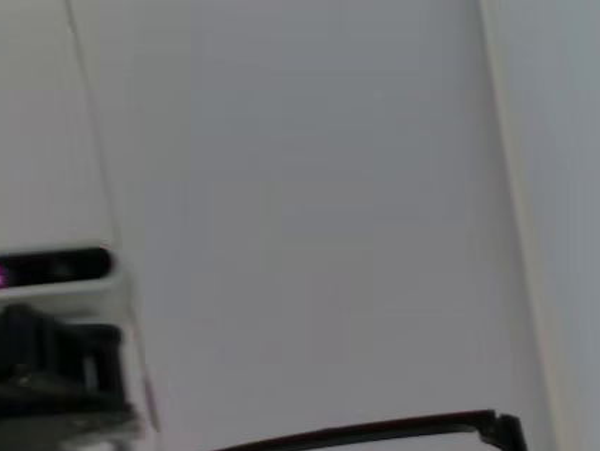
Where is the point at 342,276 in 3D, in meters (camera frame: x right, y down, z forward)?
(0.042, 0.049, 0.837)

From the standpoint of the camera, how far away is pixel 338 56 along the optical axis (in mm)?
833

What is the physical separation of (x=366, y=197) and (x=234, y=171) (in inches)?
5.26

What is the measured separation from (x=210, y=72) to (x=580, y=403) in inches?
18.85

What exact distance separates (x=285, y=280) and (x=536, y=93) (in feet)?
0.961

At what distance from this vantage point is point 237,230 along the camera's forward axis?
0.808m

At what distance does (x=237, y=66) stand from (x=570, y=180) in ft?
1.063

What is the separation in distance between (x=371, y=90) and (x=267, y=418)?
1.087 ft

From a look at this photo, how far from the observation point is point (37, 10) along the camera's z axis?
0.756m

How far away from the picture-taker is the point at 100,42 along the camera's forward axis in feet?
2.531

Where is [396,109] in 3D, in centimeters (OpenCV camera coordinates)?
(9.5, -11.4, 85.0)

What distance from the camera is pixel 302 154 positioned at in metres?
0.825

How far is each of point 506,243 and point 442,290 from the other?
0.272 ft

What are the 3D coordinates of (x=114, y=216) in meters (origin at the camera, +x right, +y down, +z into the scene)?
(-0.167, -0.008, 0.776)

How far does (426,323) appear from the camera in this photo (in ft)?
2.822

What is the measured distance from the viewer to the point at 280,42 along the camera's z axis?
2.679ft

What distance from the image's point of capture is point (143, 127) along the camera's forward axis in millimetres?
783

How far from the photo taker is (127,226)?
0.780 m
